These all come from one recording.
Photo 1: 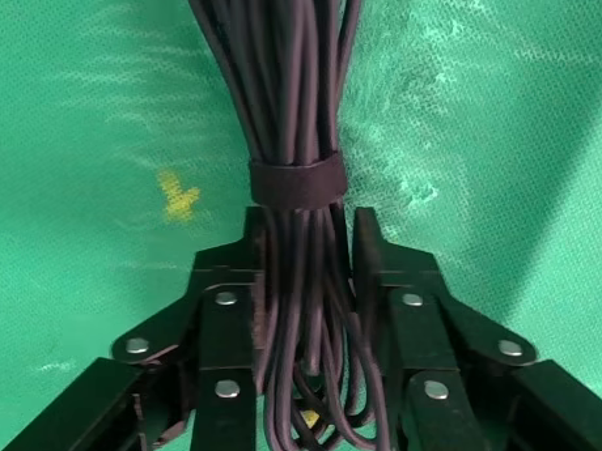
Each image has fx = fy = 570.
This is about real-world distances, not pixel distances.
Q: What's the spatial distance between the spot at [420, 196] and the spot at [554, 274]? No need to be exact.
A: My estimate is 49 millimetres.
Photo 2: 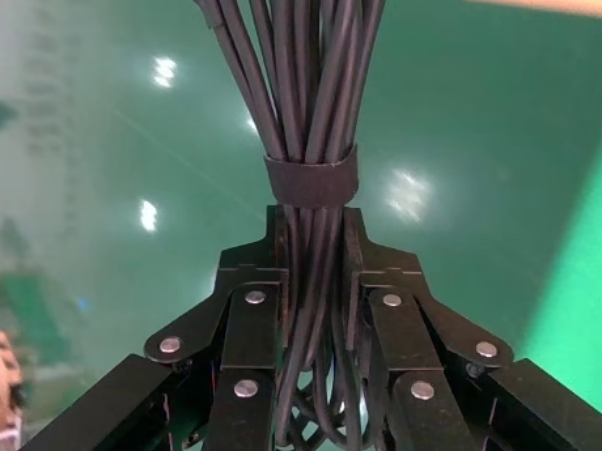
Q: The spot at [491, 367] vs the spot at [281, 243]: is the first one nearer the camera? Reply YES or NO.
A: YES
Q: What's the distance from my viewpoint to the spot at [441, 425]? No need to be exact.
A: It's 87 millimetres away.
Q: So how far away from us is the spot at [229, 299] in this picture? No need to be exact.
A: Roughly 124 millimetres.
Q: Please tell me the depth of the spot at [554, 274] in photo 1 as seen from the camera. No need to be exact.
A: The depth is 172 millimetres.
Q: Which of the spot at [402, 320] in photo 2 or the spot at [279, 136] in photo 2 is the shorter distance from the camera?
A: The spot at [402, 320] in photo 2 is closer to the camera.
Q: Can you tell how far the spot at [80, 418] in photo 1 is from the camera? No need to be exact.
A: 89 millimetres.
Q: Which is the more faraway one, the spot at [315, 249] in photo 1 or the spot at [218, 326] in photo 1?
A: It's the spot at [315, 249] in photo 1.
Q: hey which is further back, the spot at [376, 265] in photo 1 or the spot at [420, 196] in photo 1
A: The more distant is the spot at [420, 196] in photo 1.
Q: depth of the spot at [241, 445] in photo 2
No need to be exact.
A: Roughly 83 millimetres from the viewpoint.
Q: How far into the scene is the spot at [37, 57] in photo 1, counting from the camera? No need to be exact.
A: The spot at [37, 57] in photo 1 sits about 142 millimetres away.
